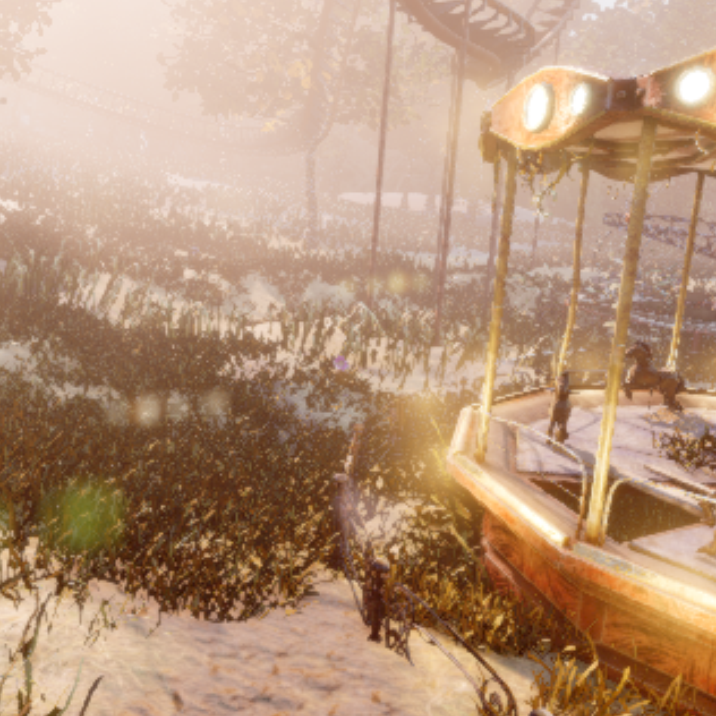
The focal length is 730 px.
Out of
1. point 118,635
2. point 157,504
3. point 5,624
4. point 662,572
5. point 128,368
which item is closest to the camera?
point 5,624

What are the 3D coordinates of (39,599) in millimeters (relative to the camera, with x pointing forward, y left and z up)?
(4736, 2156, -1618)

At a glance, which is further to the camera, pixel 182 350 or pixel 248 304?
pixel 248 304

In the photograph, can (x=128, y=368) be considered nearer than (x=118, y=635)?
No

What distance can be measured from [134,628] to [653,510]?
27.4 ft

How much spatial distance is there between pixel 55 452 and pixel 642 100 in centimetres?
673

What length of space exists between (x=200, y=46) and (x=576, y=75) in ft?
124

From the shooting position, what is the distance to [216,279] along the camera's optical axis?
25.6 metres

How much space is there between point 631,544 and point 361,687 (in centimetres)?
263

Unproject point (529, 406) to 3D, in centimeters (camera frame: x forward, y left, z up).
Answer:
(1039, -232, -66)

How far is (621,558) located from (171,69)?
138 ft

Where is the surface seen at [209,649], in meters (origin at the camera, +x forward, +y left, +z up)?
(5.36, 1.12, -2.15)

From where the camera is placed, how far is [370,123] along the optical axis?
42933 millimetres

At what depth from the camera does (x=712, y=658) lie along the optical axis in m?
5.77

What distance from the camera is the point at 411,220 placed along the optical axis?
77810 millimetres

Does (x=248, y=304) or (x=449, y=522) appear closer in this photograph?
(x=449, y=522)

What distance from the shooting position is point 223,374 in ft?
43.9

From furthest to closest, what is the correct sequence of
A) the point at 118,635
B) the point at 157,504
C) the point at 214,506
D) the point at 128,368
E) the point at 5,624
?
the point at 128,368
the point at 214,506
the point at 157,504
the point at 118,635
the point at 5,624

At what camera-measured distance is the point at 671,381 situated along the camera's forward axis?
35.4 feet

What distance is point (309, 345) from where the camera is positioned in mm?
18020

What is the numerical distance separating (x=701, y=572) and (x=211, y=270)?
72.8 feet

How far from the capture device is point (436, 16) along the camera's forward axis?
1895 centimetres

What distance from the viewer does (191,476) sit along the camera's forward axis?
376 inches
